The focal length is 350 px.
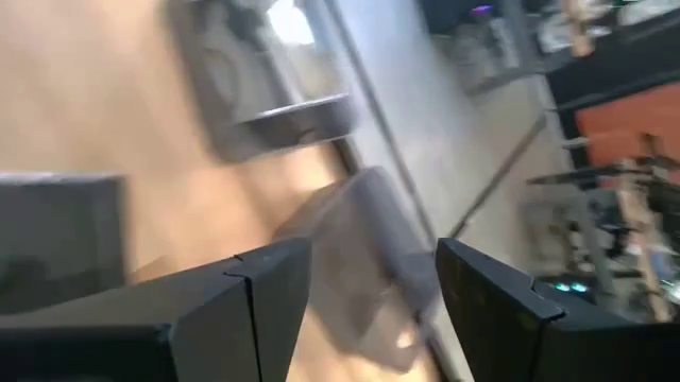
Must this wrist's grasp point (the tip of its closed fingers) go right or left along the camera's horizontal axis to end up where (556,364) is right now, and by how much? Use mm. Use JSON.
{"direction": "right", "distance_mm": 24}

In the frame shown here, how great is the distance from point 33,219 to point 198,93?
0.554ft

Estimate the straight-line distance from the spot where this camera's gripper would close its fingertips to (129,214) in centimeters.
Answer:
25.1

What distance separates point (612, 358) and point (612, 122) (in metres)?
4.807

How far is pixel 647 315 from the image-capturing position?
9.104ft

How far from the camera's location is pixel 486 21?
2.740 meters

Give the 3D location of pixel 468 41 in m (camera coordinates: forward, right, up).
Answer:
(2.804, 1.003, 1.230)

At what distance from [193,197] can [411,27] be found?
2.522 metres

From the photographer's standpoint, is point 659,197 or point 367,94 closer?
point 367,94

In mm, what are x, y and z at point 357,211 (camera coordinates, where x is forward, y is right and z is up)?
(407, 14, -23)

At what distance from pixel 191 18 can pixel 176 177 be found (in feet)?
0.542

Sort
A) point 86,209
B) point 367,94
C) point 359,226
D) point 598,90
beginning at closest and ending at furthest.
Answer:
point 86,209 < point 359,226 < point 367,94 < point 598,90

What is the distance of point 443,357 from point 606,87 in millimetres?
4436

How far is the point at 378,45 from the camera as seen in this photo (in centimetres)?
212.8

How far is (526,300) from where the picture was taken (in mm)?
65

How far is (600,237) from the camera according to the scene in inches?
114.18

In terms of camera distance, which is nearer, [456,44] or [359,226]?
[359,226]

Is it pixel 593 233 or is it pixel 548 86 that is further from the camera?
pixel 548 86

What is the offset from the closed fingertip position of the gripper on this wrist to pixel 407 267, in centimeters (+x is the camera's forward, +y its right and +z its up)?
(33.7, 7.0, -8.0)

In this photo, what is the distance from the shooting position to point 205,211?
323 mm

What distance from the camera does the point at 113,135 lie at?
0.279 m

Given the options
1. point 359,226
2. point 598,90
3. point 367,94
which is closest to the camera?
point 359,226

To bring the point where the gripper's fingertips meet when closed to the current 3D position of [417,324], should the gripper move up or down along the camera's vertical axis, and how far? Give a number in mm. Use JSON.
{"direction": "down", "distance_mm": 164}

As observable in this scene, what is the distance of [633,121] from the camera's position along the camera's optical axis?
364.8 centimetres

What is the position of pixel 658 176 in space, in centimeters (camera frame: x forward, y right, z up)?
(283.3, 259.7, 12.8)

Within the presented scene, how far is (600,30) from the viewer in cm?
236.9

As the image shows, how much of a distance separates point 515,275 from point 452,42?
3.136 meters
